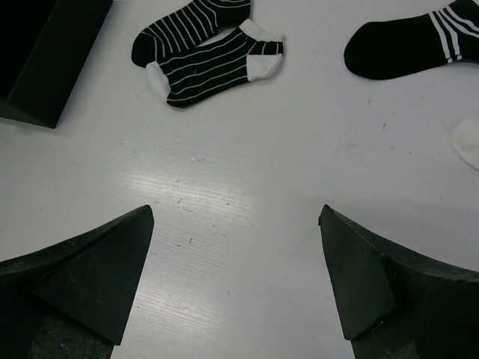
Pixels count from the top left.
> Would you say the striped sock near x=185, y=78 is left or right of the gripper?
left
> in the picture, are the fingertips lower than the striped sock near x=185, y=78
yes
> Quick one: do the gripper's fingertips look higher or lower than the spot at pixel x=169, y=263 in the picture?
higher
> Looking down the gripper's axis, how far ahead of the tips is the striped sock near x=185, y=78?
28.4 cm
